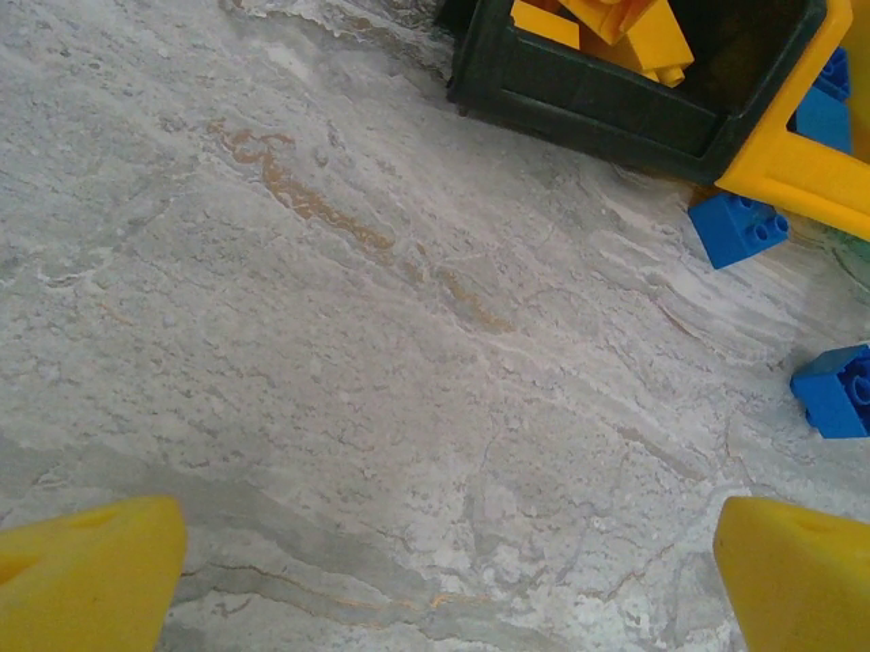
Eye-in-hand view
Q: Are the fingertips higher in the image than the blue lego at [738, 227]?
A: No.
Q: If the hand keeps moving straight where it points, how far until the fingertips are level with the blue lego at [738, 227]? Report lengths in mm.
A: About 162mm along the axis.
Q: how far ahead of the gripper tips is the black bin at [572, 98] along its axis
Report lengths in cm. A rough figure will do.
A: 14cm from the fingertips.
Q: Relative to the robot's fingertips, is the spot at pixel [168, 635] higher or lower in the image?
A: The spot at pixel [168, 635] is lower in the image.
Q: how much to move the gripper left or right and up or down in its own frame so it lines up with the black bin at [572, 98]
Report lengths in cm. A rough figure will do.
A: Go 4cm to the right and 6cm up.
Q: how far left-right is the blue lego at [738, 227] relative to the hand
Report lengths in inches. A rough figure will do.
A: Probably 5in to the right.
